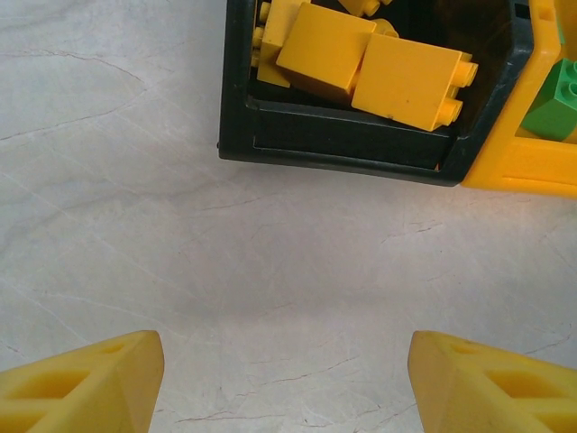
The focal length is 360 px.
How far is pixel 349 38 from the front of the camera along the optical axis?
6.22 inches

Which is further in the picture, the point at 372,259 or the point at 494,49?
the point at 372,259

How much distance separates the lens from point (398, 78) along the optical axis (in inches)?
5.90

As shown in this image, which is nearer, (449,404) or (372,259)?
(449,404)

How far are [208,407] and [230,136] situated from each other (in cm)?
12.2

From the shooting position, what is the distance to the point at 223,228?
0.180m

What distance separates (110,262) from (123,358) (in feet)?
0.347

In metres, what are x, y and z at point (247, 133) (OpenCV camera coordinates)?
(-0.015, -0.037, 0.153)

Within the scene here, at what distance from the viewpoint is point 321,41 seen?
0.163m

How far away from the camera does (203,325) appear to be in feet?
0.550

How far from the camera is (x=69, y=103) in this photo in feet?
0.593

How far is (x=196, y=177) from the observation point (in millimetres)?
184

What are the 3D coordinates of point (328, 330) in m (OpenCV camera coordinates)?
(0.023, 0.057, 0.178)

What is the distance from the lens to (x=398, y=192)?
0.664 ft

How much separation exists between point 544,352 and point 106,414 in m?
0.225

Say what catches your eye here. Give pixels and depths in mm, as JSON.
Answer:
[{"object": "black bin", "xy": [343, 144], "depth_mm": 162}]

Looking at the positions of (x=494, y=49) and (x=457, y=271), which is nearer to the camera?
(x=494, y=49)

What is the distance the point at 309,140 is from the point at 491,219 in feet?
0.421
